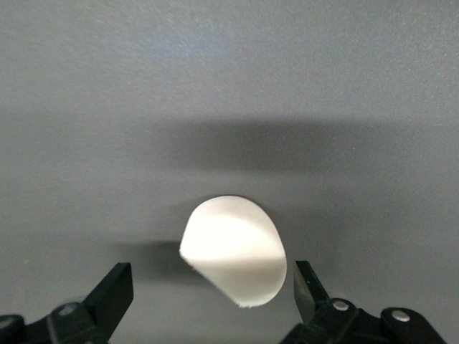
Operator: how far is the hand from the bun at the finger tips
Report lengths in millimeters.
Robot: 27
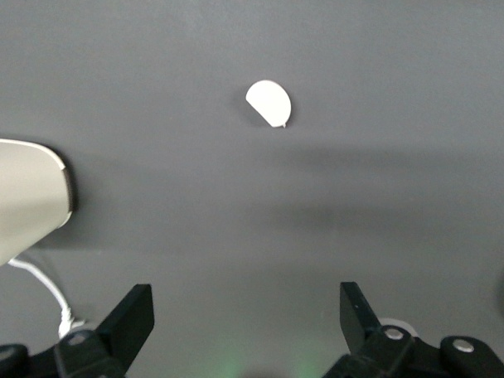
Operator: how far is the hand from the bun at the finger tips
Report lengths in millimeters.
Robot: 302
